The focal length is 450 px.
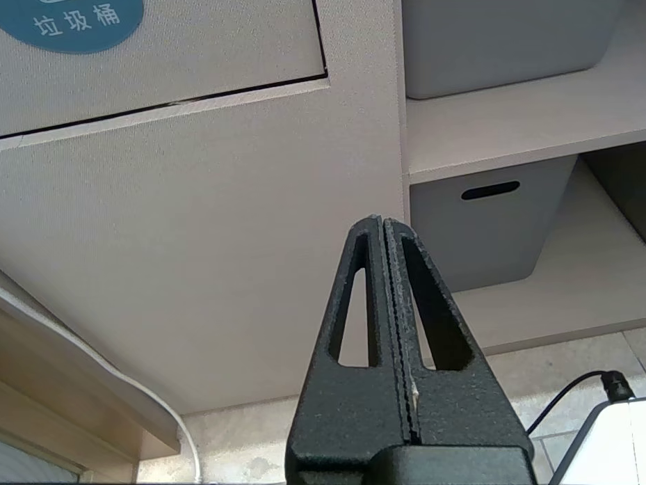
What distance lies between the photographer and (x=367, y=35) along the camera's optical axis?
12.50 inches

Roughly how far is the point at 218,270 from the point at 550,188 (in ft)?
1.490

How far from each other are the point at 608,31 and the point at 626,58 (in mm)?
61

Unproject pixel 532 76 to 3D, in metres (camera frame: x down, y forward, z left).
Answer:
(-0.184, 0.496, -0.232)

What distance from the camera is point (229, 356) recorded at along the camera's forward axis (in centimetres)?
63.6

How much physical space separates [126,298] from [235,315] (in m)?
0.124

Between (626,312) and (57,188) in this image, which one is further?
(626,312)

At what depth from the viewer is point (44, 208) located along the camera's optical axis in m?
0.403

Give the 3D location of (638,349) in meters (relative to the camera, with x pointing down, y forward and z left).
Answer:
(0.178, 0.725, -0.524)

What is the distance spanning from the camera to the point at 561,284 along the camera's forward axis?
779 millimetres

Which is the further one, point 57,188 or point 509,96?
point 509,96

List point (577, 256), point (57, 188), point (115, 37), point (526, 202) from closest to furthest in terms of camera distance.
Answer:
point (115, 37) → point (57, 188) → point (526, 202) → point (577, 256)

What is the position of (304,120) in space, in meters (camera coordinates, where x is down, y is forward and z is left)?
(-0.097, 0.365, 0.015)

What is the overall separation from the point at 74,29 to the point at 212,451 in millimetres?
651

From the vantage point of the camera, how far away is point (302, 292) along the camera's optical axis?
541 mm

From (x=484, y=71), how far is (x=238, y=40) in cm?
28.5

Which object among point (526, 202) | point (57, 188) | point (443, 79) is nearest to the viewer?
point (57, 188)

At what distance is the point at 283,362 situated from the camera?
2.197 feet

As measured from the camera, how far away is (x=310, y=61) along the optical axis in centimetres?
33.9

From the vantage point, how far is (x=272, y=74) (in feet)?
1.134

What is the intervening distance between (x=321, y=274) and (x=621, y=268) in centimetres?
59.2

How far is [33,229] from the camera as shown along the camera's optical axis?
42.0 centimetres
